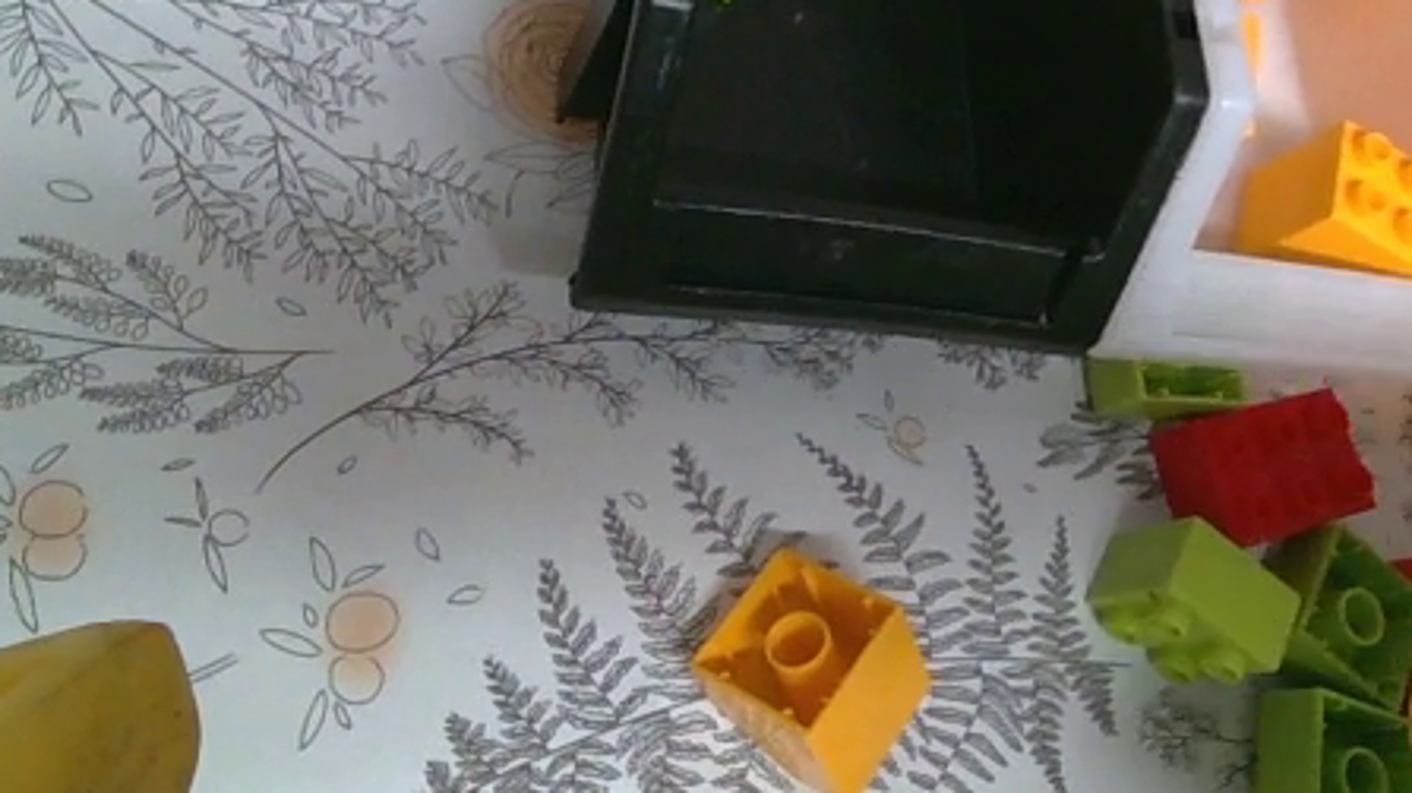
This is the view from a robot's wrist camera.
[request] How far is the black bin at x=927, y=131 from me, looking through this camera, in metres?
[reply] 0.32 metres
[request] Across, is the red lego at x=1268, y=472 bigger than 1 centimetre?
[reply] yes
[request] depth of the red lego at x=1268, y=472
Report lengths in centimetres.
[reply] 30 centimetres
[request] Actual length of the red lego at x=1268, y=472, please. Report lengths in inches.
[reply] 2 inches
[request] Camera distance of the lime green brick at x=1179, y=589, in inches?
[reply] 10 inches
